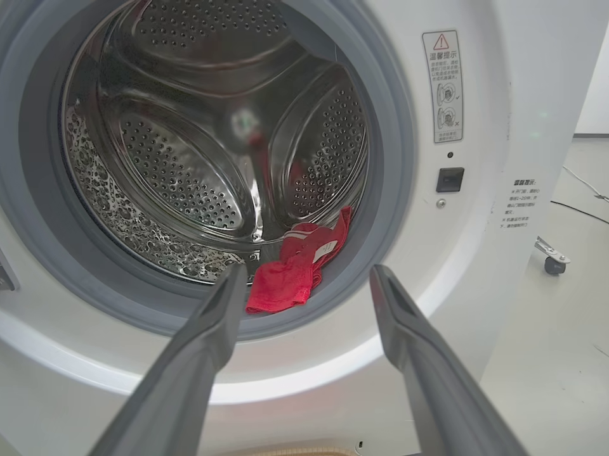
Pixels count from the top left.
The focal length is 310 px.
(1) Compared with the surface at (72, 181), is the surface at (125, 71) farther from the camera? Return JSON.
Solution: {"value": true}
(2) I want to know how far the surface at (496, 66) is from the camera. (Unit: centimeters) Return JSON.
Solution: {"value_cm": 22.2}
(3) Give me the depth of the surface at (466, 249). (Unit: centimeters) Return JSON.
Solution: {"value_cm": 29.0}
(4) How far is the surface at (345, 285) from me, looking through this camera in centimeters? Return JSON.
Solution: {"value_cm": 30.7}
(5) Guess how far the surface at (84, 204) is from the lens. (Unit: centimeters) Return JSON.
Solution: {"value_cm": 31.6}
